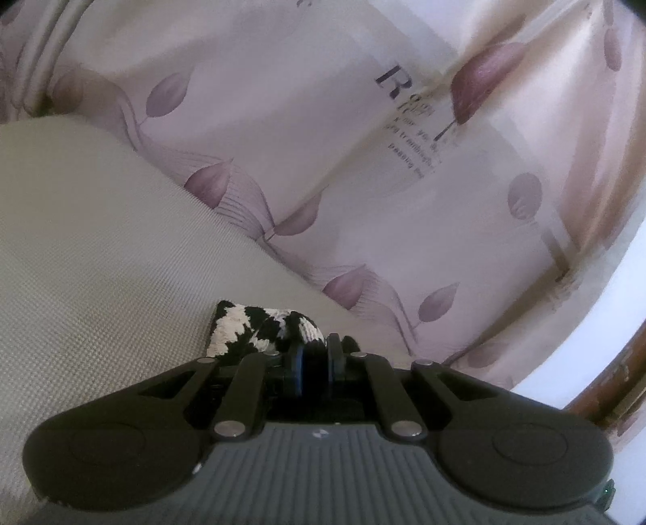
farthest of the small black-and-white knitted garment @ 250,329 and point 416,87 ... Point 416,87
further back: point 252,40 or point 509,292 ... Point 509,292
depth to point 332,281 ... 43.4 centimeters
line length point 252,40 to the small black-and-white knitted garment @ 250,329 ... 34.7 centimeters
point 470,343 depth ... 49.2 centimeters
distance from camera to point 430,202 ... 37.8 centimeters
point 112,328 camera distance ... 16.3 centimeters
